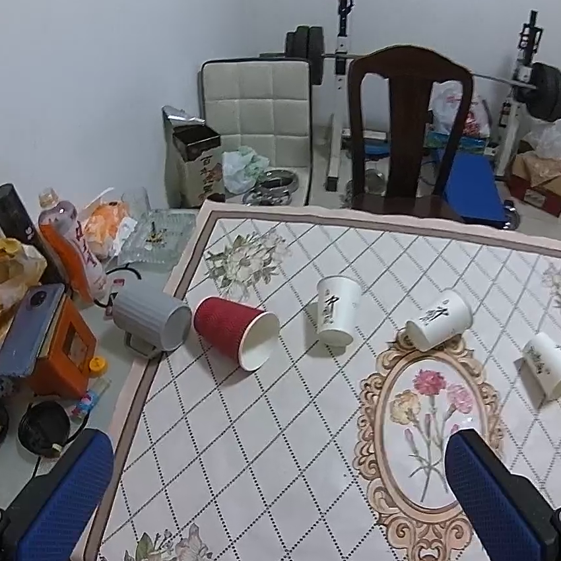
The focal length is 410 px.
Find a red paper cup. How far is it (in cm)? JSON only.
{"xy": [235, 331], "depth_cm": 52.4}
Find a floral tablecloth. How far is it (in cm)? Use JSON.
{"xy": [274, 460], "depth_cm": 48.9}
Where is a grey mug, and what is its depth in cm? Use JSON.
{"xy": [150, 321], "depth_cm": 55.3}
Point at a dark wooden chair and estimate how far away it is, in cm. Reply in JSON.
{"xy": [409, 130], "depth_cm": 117.2}
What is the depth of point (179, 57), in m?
1.107
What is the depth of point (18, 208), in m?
0.516
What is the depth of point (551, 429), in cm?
47.6
